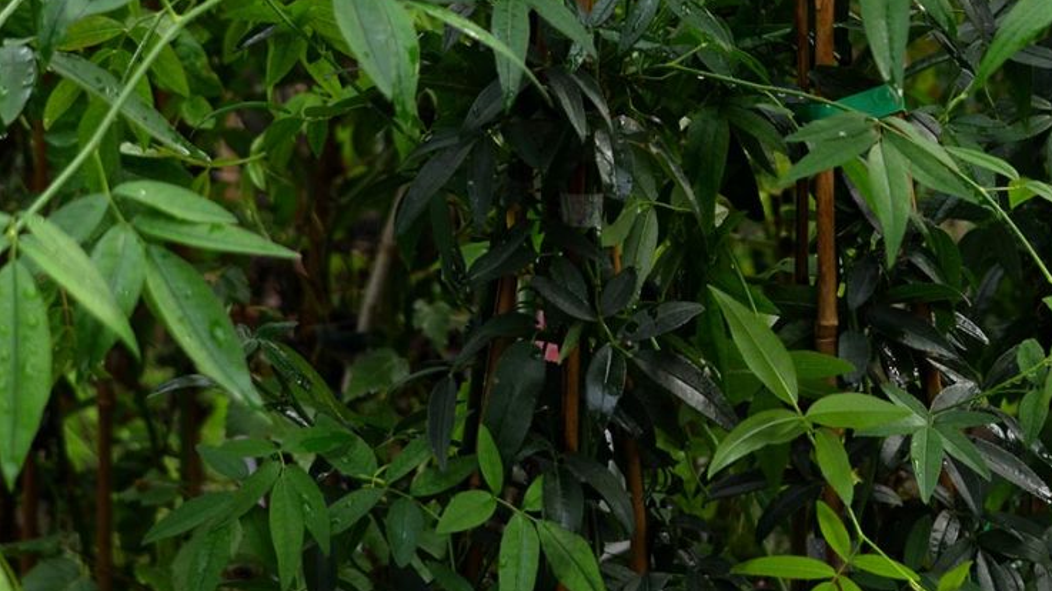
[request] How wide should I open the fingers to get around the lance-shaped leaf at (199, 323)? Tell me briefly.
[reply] Close to 1.8 centimetres.
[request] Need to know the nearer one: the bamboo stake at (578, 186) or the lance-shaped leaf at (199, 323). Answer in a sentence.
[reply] The lance-shaped leaf is closest.
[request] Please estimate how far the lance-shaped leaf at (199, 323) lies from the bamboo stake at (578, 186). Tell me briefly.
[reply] roughly 22.8 centimetres
